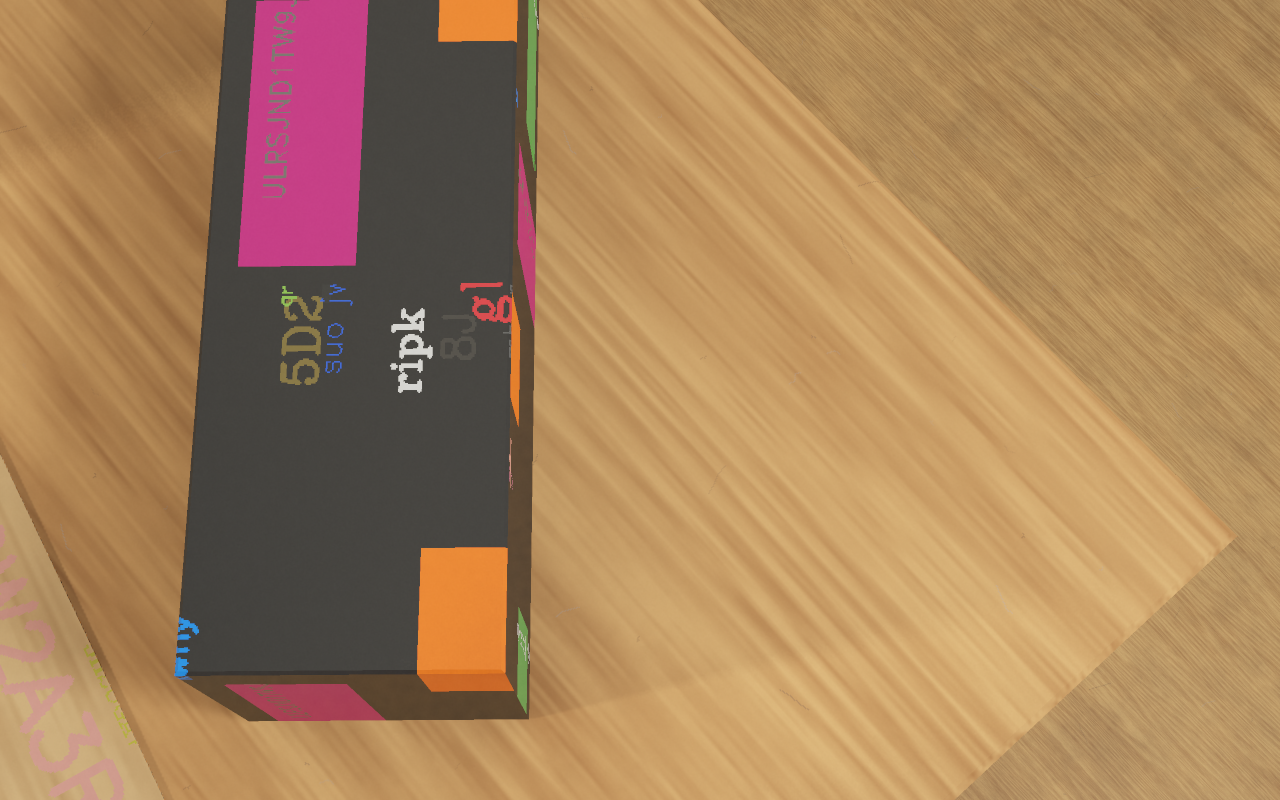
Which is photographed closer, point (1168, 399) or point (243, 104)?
point (243, 104)

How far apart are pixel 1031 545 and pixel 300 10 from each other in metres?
0.225

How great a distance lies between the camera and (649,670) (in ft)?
1.448

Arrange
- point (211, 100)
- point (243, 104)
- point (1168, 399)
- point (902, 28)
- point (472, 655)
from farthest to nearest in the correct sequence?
point (902, 28), point (1168, 399), point (211, 100), point (243, 104), point (472, 655)

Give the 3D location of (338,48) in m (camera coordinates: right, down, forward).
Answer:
(-0.071, -0.083, 0.416)

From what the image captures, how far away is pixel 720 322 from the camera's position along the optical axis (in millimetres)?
470

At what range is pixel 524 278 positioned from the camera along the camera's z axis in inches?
17.10

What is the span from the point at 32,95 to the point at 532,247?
0.498 ft

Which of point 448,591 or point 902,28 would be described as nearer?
point 448,591

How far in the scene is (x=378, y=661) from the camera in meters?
0.371

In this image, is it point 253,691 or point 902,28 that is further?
point 902,28

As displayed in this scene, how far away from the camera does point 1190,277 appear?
1.430 meters

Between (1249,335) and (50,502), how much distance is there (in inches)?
45.47

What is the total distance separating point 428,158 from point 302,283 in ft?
0.135

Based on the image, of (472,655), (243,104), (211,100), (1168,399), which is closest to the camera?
(472,655)

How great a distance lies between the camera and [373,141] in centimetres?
40.8

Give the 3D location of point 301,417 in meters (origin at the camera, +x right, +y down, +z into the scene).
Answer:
(-0.074, 0.004, 0.388)

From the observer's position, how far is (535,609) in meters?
0.446

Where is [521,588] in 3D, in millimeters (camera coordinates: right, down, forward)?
(-28, 45, 416)

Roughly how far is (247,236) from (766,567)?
153mm

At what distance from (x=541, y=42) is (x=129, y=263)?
12.9 centimetres

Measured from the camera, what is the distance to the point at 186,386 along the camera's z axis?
46.6cm

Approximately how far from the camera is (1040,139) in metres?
1.469
